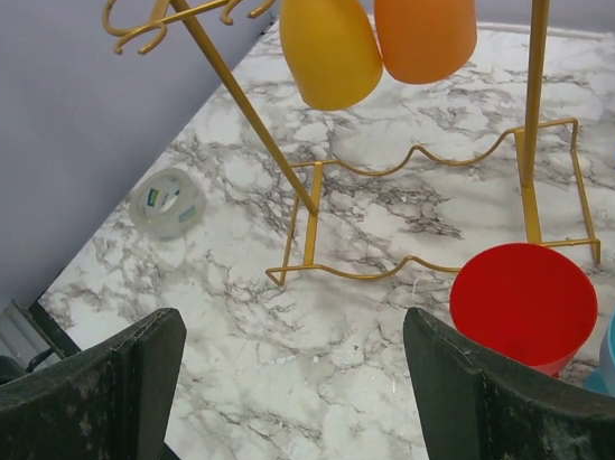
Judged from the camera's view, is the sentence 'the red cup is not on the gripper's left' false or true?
true
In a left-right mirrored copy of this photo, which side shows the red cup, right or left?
left
